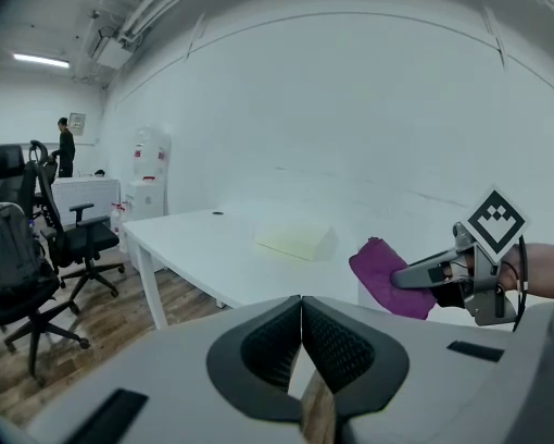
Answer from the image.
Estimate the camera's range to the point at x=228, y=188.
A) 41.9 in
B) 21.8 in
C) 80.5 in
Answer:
A)
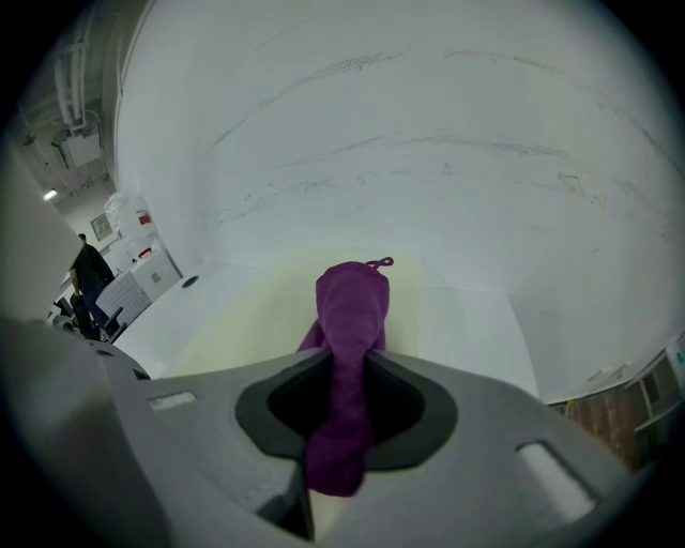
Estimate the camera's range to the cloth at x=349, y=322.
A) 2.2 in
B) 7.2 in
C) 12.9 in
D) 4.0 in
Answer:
D)
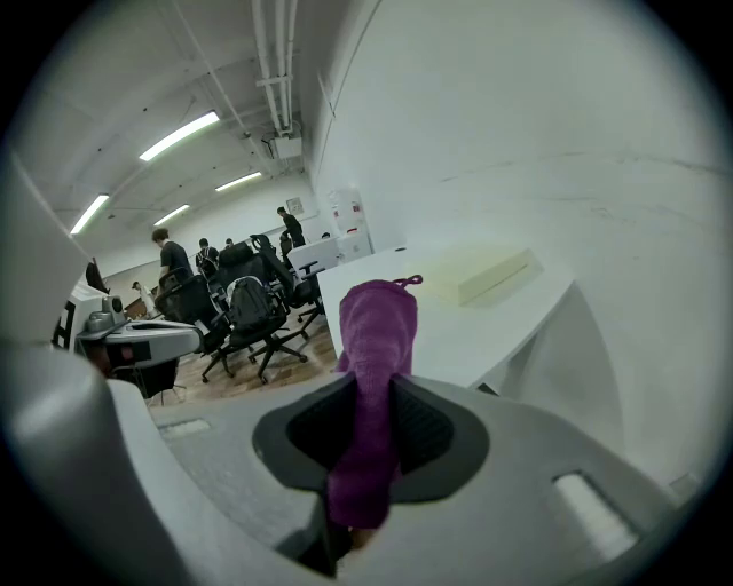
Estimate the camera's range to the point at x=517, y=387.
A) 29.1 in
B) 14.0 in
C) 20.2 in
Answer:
C)
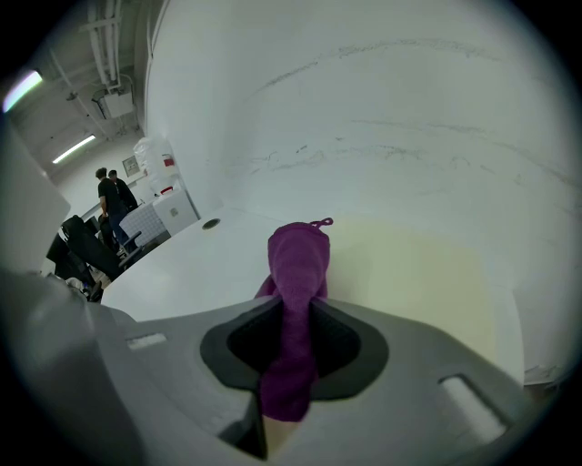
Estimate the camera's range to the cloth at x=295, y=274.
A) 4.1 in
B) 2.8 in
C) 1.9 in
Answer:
A)
